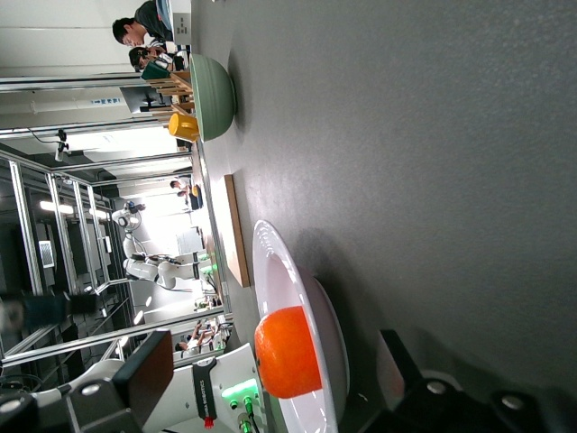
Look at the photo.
measured depth of the plate seen at (270, 262) (cm):
34
the orange seen at (288, 353) depth (from camera) (cm):
22
farther from lens, point (400, 325) or point (553, 94):
point (400, 325)
